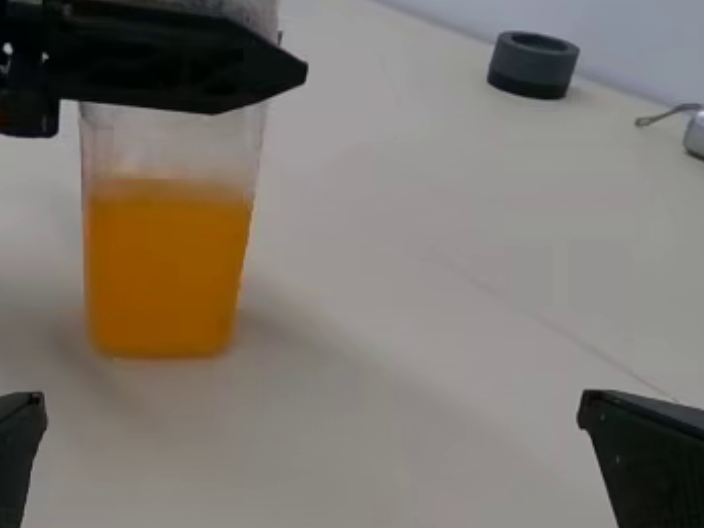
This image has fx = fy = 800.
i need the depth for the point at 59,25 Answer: Approx. 22.1 centimetres.
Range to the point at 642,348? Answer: Approx. 36.5 centimetres.
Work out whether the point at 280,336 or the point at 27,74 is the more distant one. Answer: The point at 280,336.
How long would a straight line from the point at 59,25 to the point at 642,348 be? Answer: Approx. 27.3 centimetres.
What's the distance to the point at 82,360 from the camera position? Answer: Approx. 28.3 centimetres.
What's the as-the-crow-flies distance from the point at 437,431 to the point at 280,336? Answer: Approx. 7.4 centimetres.
